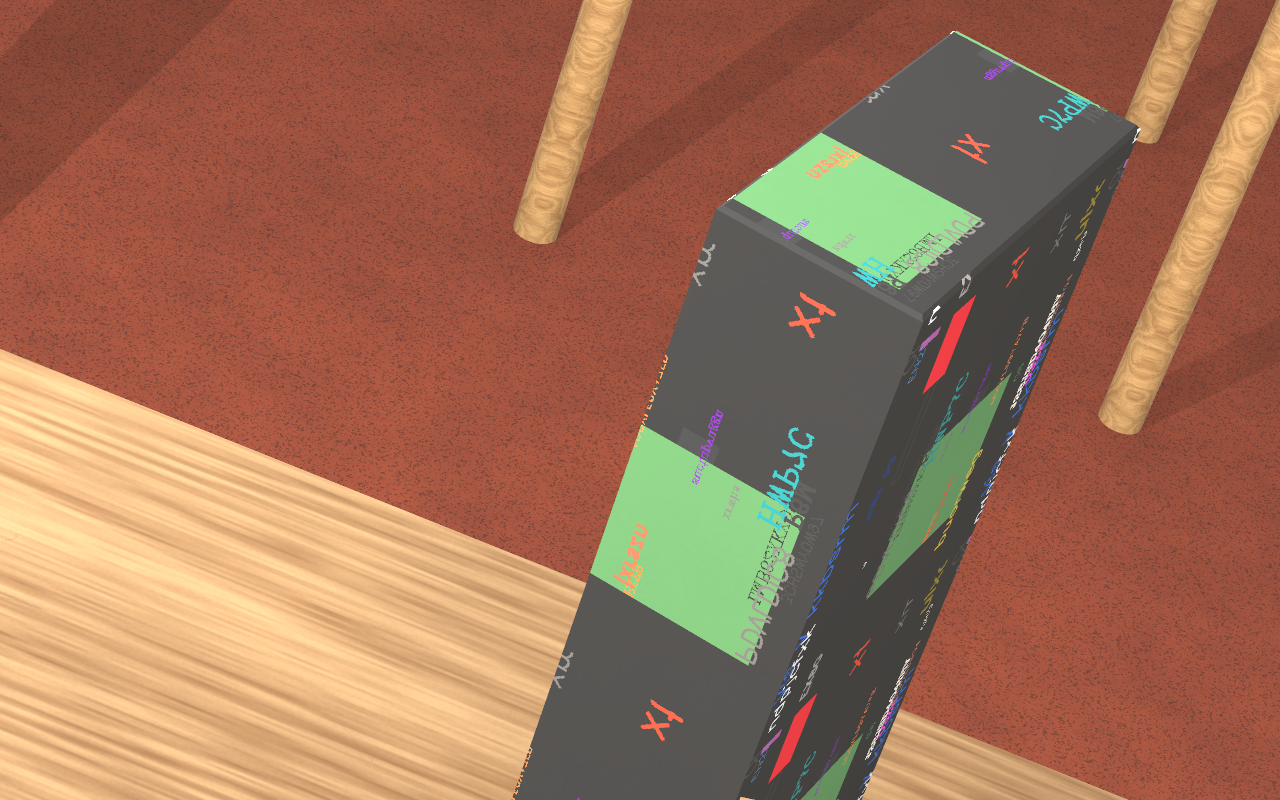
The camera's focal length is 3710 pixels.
Which one is farther, camera-wise: pixel (573, 660) or pixel (51, 468)?
pixel (51, 468)
Quick check: how far is pixel (104, 81) from pixel (51, 468)? Roughly is fine.
1539mm
pixel (104, 81) or pixel (905, 276) nearer to camera
pixel (905, 276)
